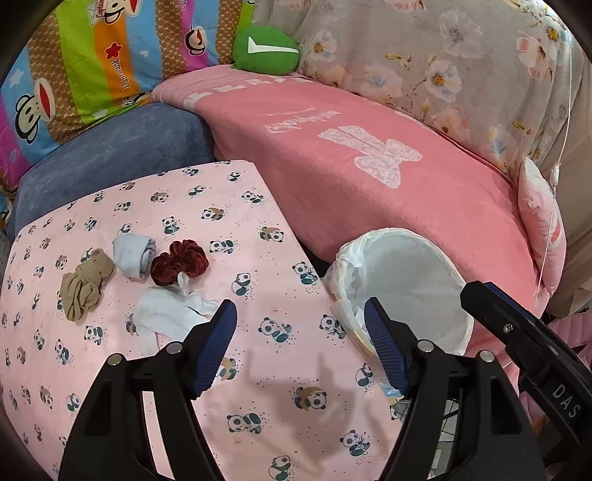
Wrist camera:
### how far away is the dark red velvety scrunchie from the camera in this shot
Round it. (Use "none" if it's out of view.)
Around 22 cm

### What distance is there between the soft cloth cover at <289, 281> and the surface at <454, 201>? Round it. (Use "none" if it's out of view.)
Around 41 cm

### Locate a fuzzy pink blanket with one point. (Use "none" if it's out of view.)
<370, 184>

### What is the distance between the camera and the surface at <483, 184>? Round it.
Around 54 cm

